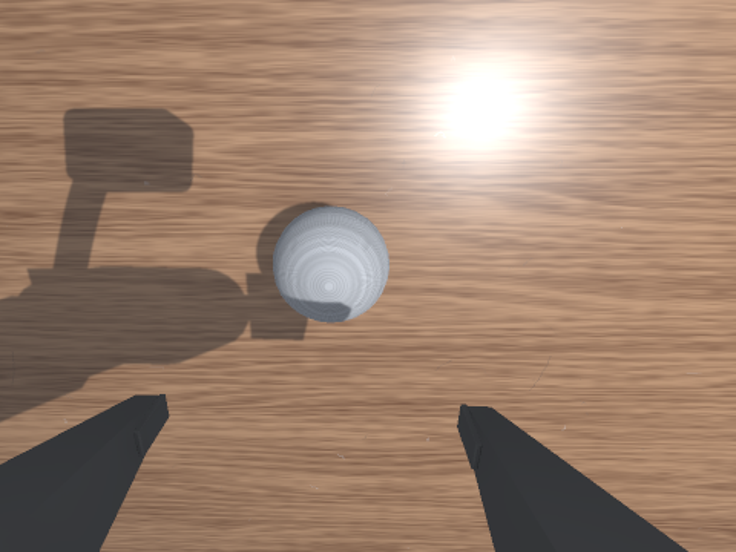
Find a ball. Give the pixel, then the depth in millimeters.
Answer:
[330, 264], 187 millimeters

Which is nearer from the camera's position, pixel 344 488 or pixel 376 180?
pixel 376 180

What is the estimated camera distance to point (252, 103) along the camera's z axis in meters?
0.22

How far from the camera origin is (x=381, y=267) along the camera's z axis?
0.20 meters

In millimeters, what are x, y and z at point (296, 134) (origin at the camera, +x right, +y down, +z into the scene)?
(-43, -84, 225)

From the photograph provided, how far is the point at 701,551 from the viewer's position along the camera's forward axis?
372 mm

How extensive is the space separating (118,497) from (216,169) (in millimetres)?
188

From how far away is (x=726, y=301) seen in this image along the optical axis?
0.920ft

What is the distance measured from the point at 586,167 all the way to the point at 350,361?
0.649 ft

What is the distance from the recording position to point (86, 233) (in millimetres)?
238

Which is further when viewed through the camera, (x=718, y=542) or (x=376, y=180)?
(x=718, y=542)

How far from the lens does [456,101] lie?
0.22 meters

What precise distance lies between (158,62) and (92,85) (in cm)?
4.2

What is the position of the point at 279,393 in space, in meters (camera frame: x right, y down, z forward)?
(-0.069, 0.090, 0.290)

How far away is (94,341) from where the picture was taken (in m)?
0.27

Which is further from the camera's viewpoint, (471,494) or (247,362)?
(471,494)

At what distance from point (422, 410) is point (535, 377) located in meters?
0.09

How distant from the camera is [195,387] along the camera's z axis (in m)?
0.28
